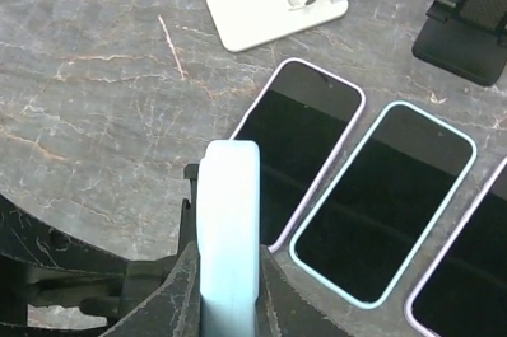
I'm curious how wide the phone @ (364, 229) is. About 73 millimeters
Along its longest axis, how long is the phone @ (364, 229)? About 150 millimeters
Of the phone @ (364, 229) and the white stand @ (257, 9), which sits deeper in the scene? The white stand
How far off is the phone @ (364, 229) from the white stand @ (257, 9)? About 205 millimeters
